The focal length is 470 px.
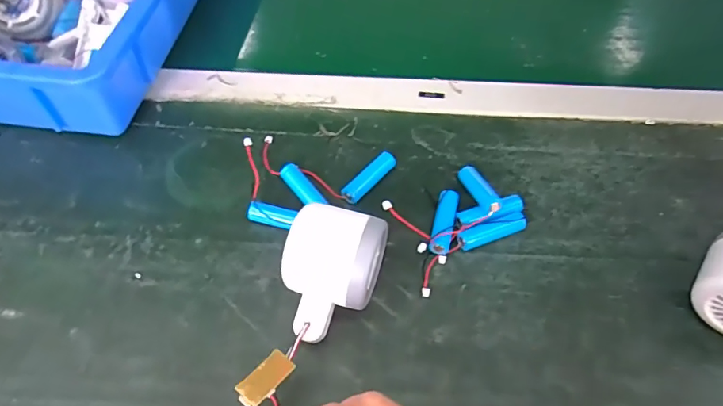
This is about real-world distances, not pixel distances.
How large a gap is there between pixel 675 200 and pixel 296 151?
304 mm

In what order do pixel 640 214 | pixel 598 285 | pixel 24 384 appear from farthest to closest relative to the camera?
1. pixel 640 214
2. pixel 598 285
3. pixel 24 384

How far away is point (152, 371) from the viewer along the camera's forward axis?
28.8cm

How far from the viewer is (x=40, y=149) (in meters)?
0.379

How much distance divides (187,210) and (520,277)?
0.812 feet

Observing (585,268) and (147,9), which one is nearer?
(585,268)

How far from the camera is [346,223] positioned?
0.934ft

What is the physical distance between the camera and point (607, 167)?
38.6cm

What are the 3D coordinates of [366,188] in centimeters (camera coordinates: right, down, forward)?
(0.4, -1.1, 36.2)

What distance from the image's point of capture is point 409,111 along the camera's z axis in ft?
1.372

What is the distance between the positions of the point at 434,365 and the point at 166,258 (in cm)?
19.6

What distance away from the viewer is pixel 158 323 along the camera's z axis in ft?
1.002

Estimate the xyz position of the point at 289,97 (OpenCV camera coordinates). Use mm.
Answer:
(-64, -94, 420)

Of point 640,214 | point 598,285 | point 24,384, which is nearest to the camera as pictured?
point 24,384

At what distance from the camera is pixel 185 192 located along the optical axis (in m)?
0.362

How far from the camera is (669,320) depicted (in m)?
0.308

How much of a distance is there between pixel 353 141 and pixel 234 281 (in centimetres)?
15.2

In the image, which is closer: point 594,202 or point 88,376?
point 88,376

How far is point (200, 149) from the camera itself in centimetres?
38.6

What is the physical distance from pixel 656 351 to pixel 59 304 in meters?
0.384

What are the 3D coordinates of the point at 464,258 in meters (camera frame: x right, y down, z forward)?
(0.073, 0.039, 0.337)

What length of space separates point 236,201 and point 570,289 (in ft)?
0.819

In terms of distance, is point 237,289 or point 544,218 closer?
point 237,289
